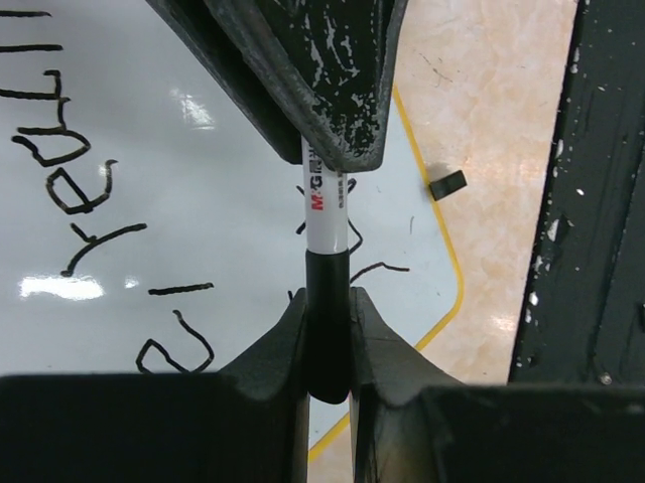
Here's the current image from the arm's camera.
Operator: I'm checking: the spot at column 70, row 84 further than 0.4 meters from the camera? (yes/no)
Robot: No
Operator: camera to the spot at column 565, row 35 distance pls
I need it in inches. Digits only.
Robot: 12.3
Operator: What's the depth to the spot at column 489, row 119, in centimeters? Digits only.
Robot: 33.2
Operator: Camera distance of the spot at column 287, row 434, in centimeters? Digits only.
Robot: 6.6
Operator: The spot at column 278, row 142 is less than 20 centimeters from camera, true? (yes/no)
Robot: Yes
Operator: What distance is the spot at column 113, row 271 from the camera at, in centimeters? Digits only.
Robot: 18.8
